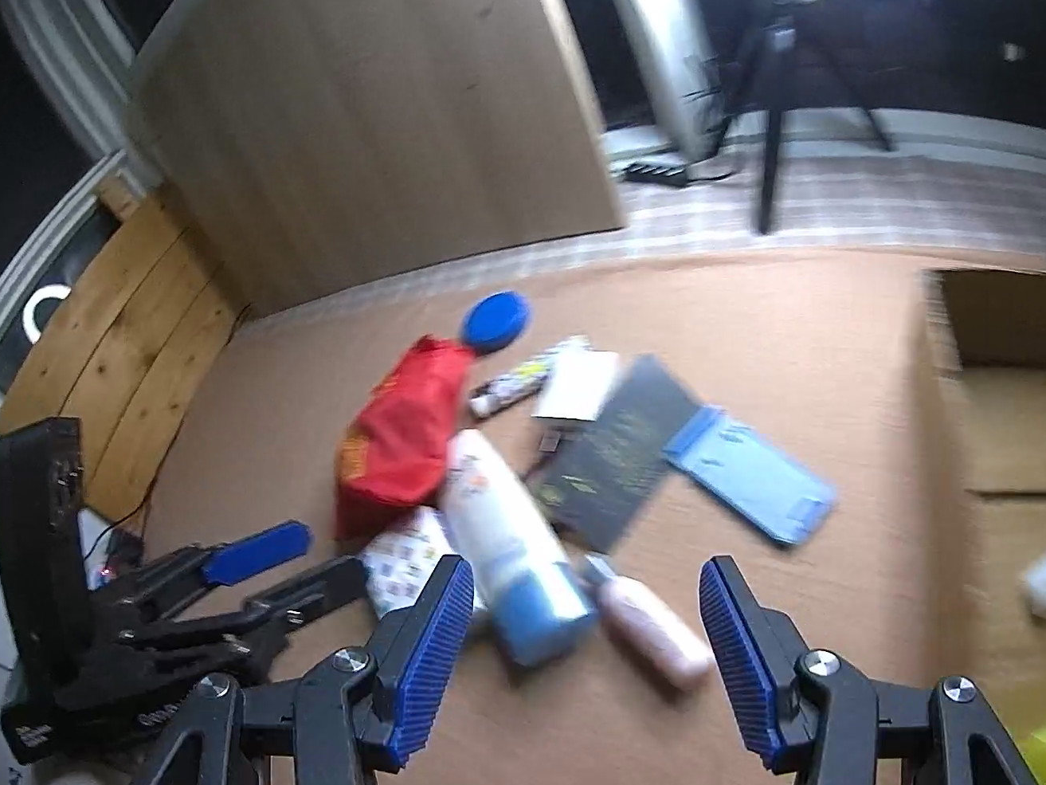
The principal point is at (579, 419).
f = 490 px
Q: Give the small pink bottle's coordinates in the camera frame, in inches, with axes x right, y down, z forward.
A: 1.2, 3.1, 7.4
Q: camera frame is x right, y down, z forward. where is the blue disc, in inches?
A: -2.5, -3.4, 13.6
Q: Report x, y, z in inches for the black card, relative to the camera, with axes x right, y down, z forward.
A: 0.7, 0.4, 9.7
